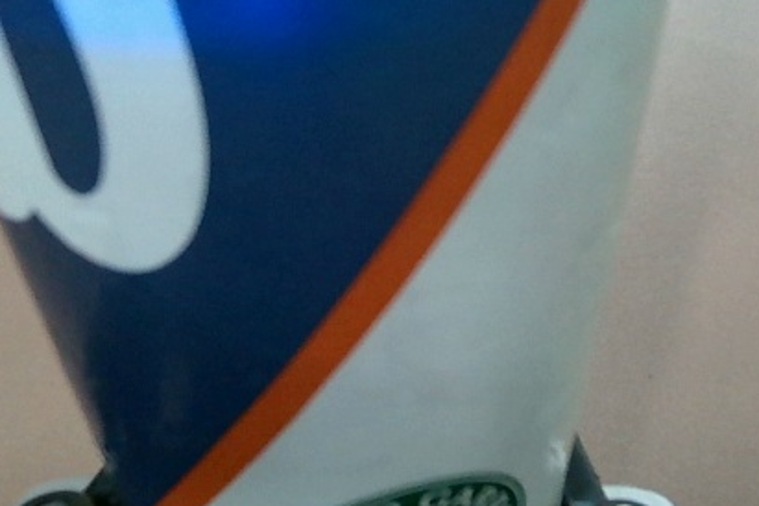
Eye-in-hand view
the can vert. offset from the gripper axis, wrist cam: up by 84 mm
